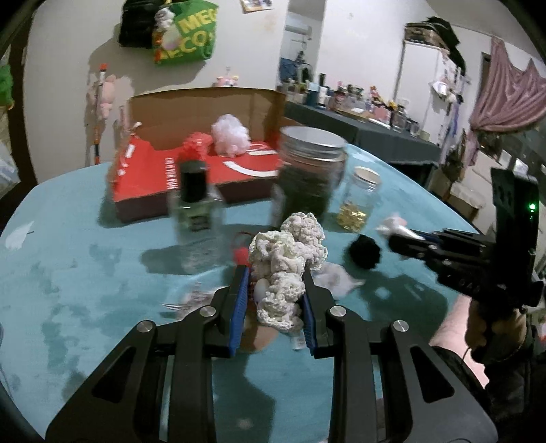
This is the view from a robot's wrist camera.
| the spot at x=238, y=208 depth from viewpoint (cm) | 28.5 |
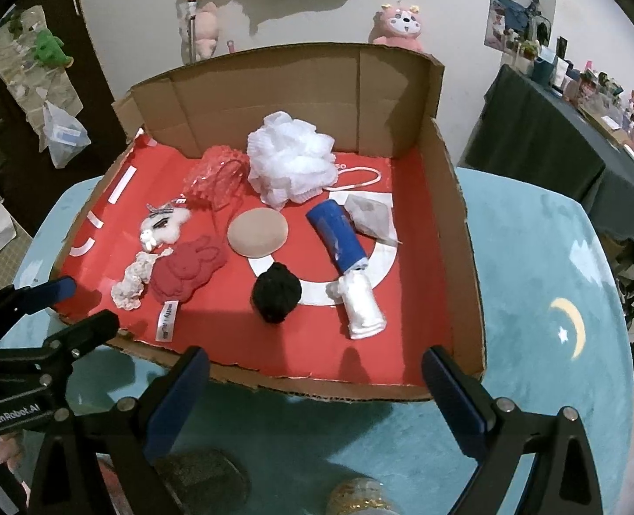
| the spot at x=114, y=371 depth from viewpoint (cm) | 17.9 |
